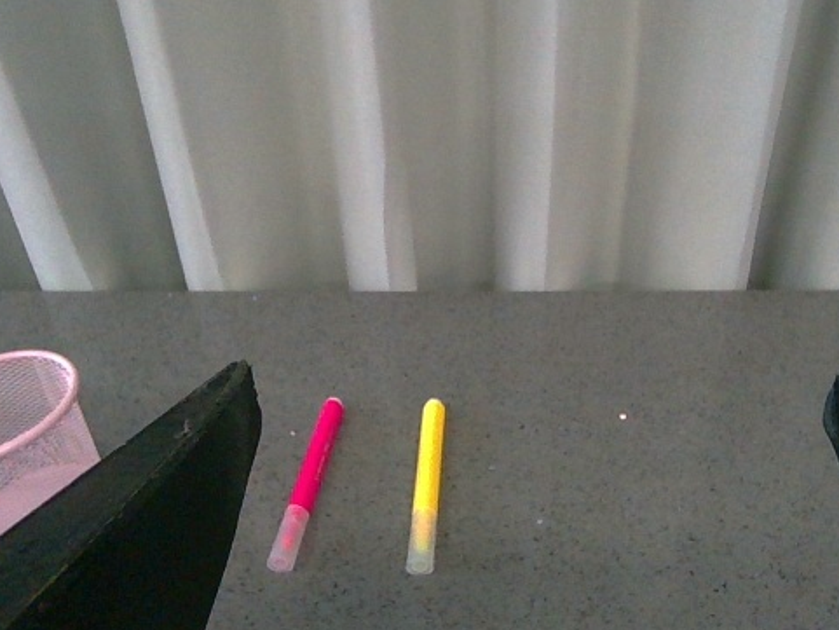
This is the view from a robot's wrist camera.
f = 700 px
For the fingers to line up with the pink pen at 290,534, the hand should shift twelve centimetres to the left.
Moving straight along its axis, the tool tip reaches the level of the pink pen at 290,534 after nineteen centimetres.
